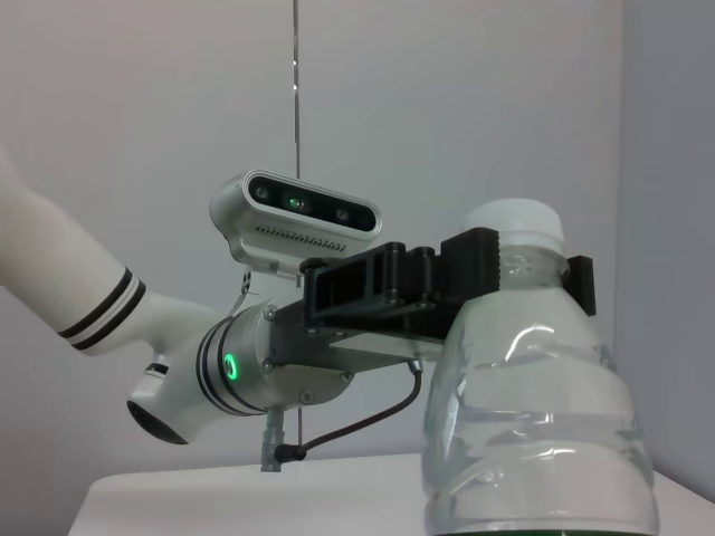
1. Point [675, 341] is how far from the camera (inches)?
About 29.0 inches from the camera.
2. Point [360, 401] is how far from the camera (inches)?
About 31.3 inches from the camera.
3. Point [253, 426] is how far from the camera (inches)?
About 30.5 inches from the camera.
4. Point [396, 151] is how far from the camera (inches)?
About 30.4 inches from the camera.
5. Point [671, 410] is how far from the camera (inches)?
About 29.6 inches from the camera.
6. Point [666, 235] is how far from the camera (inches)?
About 29.2 inches from the camera.
